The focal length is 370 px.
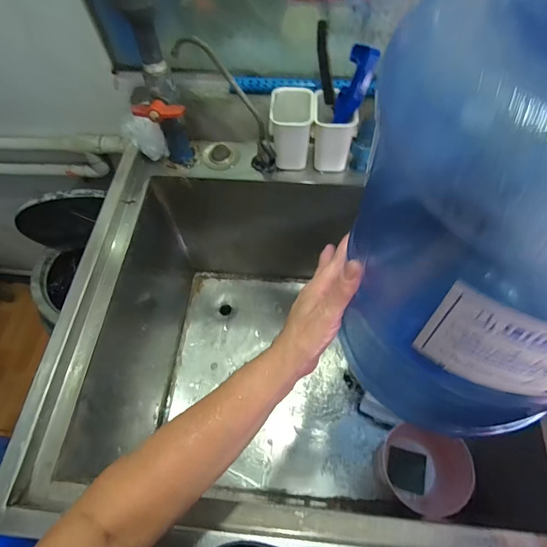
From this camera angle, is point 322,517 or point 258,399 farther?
point 322,517

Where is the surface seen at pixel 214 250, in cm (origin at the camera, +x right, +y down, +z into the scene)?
(-15.8, -6.2, 100.1)

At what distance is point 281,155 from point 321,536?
0.575 m

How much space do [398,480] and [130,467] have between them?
2.078ft

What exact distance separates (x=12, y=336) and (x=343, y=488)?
1.334 meters

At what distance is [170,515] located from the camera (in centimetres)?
30.6

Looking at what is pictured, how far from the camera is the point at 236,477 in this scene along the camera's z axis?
0.775m

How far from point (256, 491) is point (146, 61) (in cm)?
82.7

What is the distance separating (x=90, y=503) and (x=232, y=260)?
759mm

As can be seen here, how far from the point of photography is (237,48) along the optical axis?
0.661 meters

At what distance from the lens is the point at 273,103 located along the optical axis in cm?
65.4

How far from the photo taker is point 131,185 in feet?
2.292

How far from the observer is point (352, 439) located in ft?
2.689

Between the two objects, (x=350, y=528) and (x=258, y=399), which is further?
(x=350, y=528)

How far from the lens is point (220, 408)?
0.331 metres

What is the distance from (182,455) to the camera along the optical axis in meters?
0.310

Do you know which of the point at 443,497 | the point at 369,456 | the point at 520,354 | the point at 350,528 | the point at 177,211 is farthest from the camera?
the point at 177,211

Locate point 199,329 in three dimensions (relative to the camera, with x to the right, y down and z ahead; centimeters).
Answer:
(-18.8, 14.2, 95.0)

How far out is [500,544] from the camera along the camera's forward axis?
1.349 ft

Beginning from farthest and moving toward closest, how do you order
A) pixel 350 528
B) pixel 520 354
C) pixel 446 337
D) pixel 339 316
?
pixel 350 528
pixel 339 316
pixel 446 337
pixel 520 354

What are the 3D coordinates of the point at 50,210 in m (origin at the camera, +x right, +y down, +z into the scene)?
(-0.460, -0.129, 0.768)

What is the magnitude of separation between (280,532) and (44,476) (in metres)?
0.303

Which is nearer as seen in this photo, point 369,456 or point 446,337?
point 446,337
